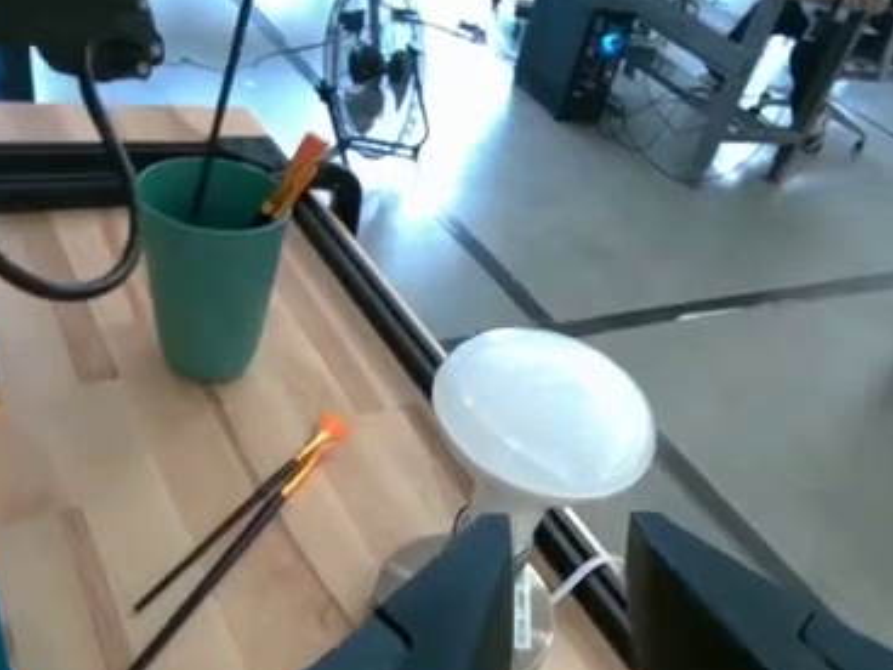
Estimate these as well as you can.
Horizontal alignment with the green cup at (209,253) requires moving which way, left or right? left
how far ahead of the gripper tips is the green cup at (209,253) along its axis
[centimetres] 35.4 centimetres
